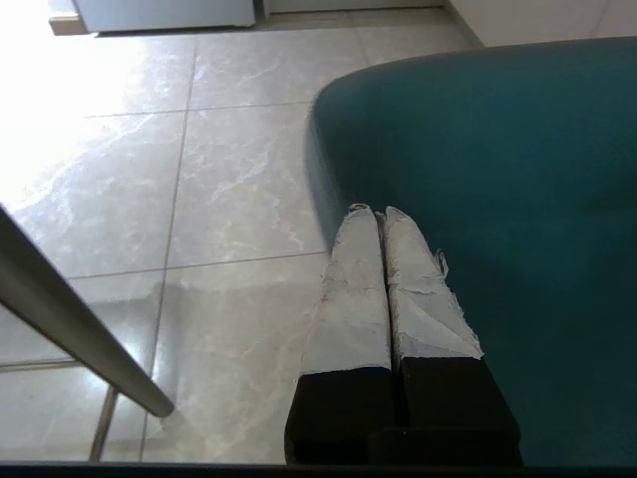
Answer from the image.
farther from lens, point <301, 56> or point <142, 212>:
Point <301, 56>.
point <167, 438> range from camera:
0.71 m.
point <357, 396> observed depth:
0.07 m.
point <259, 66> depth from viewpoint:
1.50 m.
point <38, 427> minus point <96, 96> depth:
-0.65 m.
